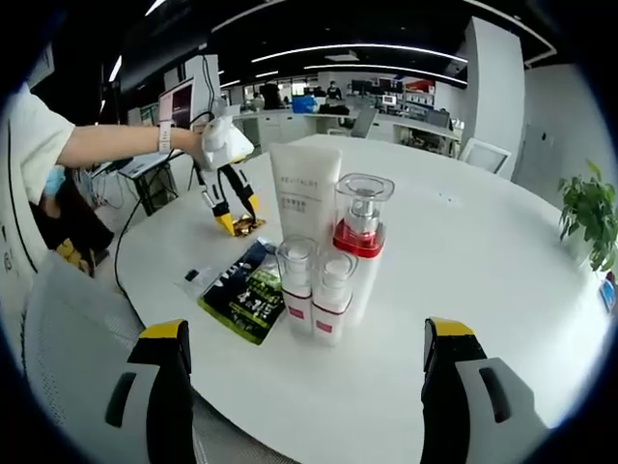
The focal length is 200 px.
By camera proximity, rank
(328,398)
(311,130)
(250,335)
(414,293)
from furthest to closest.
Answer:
(311,130), (414,293), (250,335), (328,398)

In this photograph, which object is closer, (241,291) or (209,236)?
(241,291)

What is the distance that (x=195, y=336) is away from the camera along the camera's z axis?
20.4cm

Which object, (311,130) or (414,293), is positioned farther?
(311,130)

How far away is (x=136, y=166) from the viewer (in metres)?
0.47

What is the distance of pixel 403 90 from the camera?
3.49 metres

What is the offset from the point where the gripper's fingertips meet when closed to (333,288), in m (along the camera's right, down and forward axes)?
(0.008, -0.017, 0.010)

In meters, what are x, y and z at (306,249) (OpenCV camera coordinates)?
(0.000, 0.012, 0.149)

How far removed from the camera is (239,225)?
14.85 inches

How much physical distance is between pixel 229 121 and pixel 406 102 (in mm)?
5099

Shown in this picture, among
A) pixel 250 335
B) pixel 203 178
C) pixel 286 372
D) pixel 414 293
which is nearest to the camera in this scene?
pixel 286 372

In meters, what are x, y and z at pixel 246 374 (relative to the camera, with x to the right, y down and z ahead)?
(-0.063, 0.150, 0.172)

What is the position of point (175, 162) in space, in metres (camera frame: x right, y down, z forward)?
(-1.290, -0.692, 1.637)

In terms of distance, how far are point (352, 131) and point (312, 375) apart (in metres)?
2.26

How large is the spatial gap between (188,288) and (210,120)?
26.7cm

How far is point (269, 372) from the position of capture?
17.6 cm

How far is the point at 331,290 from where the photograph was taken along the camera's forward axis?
5.46 inches

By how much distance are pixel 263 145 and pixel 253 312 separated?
10.172ft

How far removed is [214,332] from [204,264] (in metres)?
0.13

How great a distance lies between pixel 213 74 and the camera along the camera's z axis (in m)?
3.02

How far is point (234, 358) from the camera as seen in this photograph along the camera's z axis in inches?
7.37

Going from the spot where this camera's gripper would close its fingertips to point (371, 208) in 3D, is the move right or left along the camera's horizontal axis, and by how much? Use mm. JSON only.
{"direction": "right", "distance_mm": 32}

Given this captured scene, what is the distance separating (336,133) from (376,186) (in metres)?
2.47

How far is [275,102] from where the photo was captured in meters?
3.80

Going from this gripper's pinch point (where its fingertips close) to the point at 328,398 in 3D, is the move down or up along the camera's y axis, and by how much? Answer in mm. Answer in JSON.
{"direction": "down", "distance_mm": 106}

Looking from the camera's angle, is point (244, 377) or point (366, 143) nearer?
point (244, 377)

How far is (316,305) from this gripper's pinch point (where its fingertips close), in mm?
29
